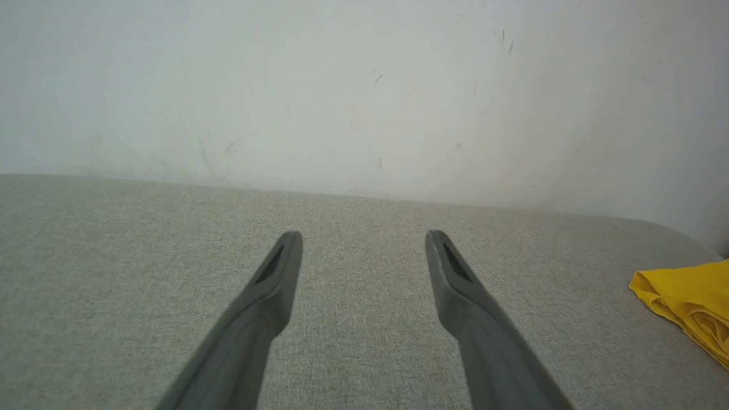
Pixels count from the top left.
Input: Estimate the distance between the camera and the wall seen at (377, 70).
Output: 42.5 cm
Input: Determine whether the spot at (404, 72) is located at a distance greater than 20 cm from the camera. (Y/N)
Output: Y
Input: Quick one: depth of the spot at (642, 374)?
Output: 20.1 cm
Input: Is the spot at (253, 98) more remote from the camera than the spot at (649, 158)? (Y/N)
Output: N
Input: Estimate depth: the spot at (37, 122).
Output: 41.6 cm
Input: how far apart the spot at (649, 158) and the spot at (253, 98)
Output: 72.4 cm
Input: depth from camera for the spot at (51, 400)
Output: 15.0 cm
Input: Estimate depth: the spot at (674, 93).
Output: 49.7 cm
